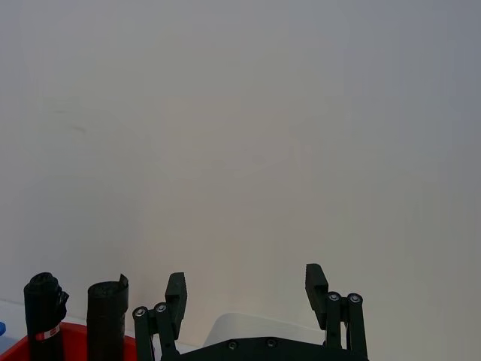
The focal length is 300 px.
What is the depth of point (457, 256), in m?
0.39
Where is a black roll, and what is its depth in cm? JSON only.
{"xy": [107, 296], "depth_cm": 36.3}
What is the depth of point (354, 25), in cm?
36.9
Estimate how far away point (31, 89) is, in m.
0.48
